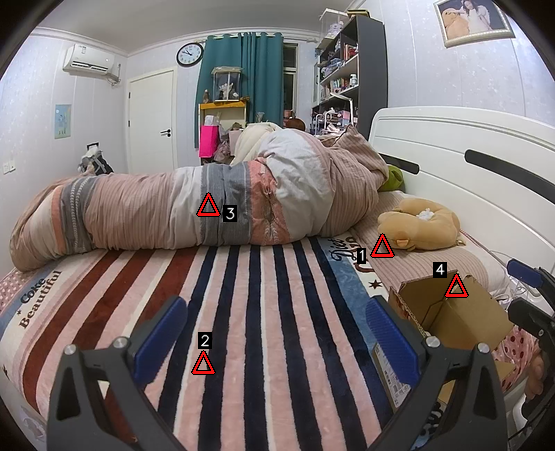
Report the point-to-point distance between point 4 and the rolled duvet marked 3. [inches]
25.3 inches
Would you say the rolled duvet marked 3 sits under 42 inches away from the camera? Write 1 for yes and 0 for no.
1
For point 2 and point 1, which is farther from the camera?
point 1
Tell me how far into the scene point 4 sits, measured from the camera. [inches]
11.2 inches
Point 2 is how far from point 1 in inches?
22.6 inches
